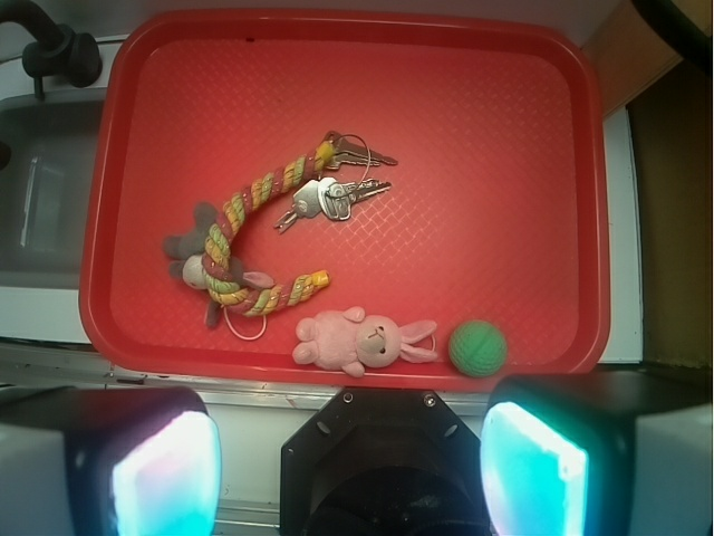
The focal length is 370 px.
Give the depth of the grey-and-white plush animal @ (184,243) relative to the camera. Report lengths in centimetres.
26.6 centimetres.
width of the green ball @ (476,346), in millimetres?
41 millimetres.
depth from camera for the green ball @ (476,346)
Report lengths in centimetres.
26.1 centimetres.
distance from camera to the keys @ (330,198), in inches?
11.6 inches.
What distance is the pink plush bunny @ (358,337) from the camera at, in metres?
0.266 metres.
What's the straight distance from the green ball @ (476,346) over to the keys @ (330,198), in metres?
0.157 metres.
